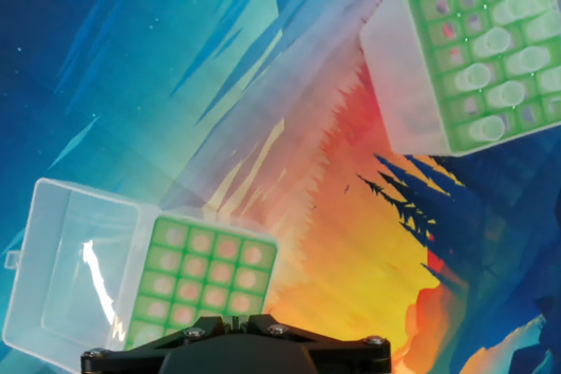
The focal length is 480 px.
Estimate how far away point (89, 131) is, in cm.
44.4
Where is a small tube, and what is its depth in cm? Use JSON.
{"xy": [530, 58], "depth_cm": 30.5}
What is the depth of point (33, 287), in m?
0.379
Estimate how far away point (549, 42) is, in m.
0.305
